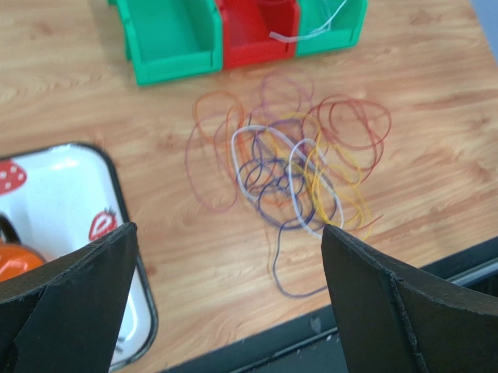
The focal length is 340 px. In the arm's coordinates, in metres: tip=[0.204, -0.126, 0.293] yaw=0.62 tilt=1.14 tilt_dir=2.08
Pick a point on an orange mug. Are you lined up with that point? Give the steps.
Orange mug: at (4, 259)
Going straight down, the gripper lands at: (171, 260)
Offset right in the picture ≈ -0.159 m
Offset up in the picture ≈ -0.008 m
Picture right, in the arm's axes = (cos(yaw), sin(yaw)) = (cos(0.62), sin(0.62)) = (0.814, 0.581)
Picture up, in the arm's axes = (-sin(yaw), cos(yaw)) = (-0.581, 0.814)
Move = offset right × picture right + offset up × picture up = -0.159 × (0.814, 0.581) + (-0.008) × (-0.581, 0.814) = (-0.125, -0.099) m
Goal = tip + move = (0.204, -0.126) + (-0.125, -0.099) = (0.079, -0.225) m
Length of the move = √((-0.125)² + (-0.099)²) = 0.159 m
Lined up (within 0.02 m)? 0.159 ≥ 0.02, so no
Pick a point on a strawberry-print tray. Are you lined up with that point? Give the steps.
Strawberry-print tray: at (50, 187)
Going straight down, the gripper lands at: (171, 260)
Offset right in the picture ≈ -0.149 m
Offset up in the picture ≈ 0.081 m
Picture right, in the arm's axes = (cos(yaw), sin(yaw)) = (cos(0.62), sin(0.62)) = (0.814, 0.581)
Picture up, in the arm's axes = (-sin(yaw), cos(yaw)) = (-0.581, 0.814)
Move = offset right × picture right + offset up × picture up = -0.149 × (0.814, 0.581) + 0.081 × (-0.581, 0.814) = (-0.168, -0.021) m
Goal = tip + move = (0.204, -0.126) + (-0.168, -0.021) = (0.036, -0.147) m
Length of the move = √((-0.168)² + (-0.021)²) = 0.169 m
Lined up (within 0.02 m)? 0.169 ≥ 0.02, so no
